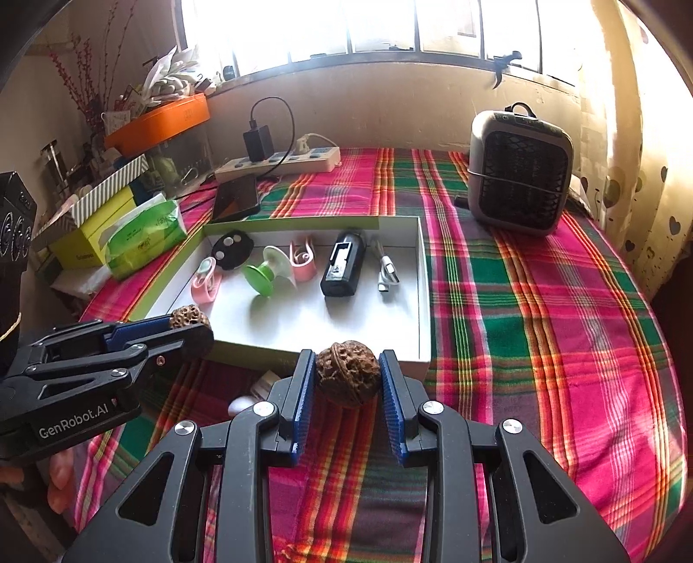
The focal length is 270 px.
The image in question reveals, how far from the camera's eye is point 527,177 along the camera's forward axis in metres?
0.207

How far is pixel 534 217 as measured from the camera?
22.7 cm

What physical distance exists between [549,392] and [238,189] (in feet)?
1.581

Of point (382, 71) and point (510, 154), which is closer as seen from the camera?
point (510, 154)

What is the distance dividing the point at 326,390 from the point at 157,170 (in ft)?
2.047

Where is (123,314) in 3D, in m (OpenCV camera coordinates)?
(-0.266, 0.029, 0.238)

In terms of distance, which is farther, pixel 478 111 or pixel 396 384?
pixel 478 111

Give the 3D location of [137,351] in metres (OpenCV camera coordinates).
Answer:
(-0.092, 0.027, 0.090)

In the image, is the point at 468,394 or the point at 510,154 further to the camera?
the point at 510,154

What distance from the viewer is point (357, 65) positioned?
0.404 meters

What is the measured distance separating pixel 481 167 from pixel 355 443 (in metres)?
0.270

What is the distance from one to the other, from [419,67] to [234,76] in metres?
0.437

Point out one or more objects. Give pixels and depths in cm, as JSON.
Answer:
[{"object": "grey fan", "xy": [522, 171], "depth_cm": 20.6}, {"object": "plaid cloth", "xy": [542, 325], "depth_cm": 17.3}]

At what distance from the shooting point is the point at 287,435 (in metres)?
0.070

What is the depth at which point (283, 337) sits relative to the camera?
0.196m

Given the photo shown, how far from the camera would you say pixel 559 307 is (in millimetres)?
181

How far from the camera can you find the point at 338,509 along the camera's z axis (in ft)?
0.363

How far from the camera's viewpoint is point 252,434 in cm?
6.5
